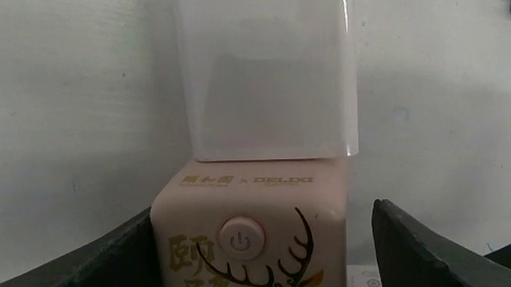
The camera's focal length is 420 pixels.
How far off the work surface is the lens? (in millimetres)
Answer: 164 millimetres
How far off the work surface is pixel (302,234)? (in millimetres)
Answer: 78 millimetres
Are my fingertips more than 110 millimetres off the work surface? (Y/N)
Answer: N
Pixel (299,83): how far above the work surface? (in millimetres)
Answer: 55 millimetres
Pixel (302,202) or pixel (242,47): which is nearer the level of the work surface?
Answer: pixel (242,47)
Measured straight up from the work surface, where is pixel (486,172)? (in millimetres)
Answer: 0 millimetres
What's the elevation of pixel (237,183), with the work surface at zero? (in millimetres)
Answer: 62 millimetres
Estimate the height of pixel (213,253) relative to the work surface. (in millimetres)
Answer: 65 millimetres
